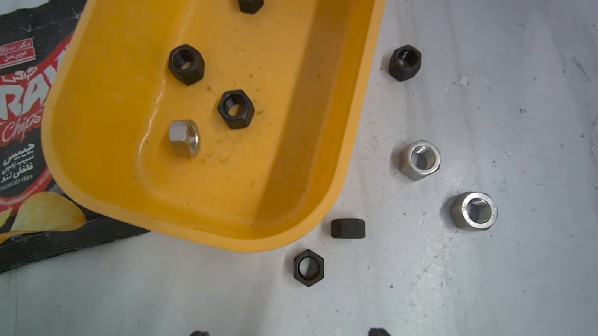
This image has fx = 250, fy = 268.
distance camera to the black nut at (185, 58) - 0.19m.
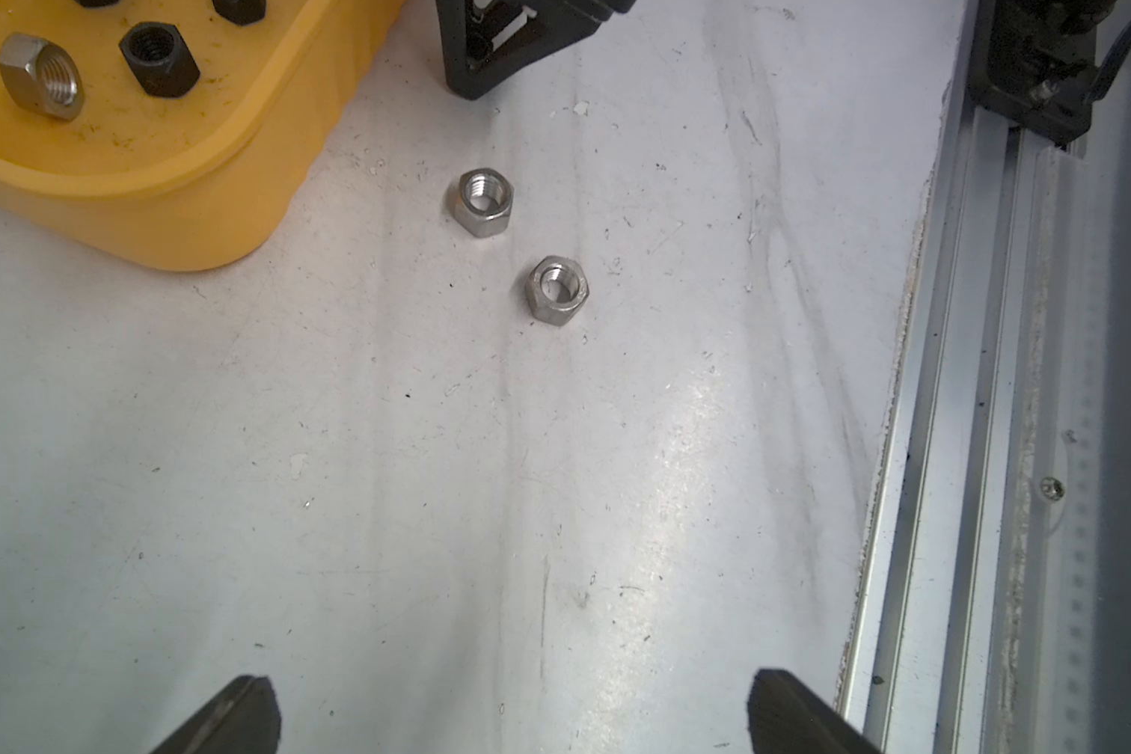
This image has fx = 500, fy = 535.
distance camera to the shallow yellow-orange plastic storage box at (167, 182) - 0.14m.
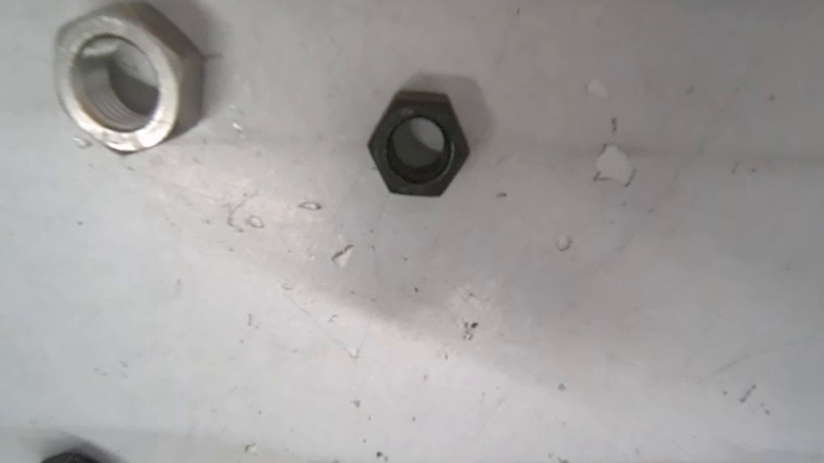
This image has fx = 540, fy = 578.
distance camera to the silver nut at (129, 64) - 0.10m.
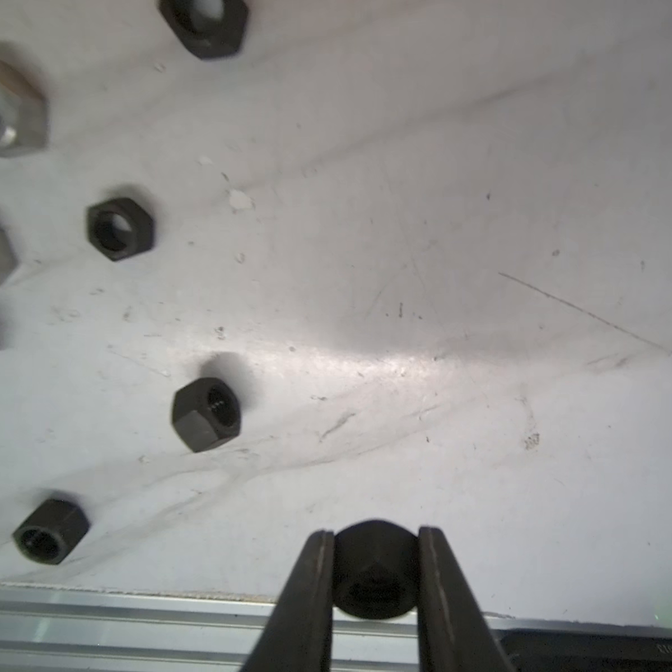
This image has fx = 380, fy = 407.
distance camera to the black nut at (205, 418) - 0.13m.
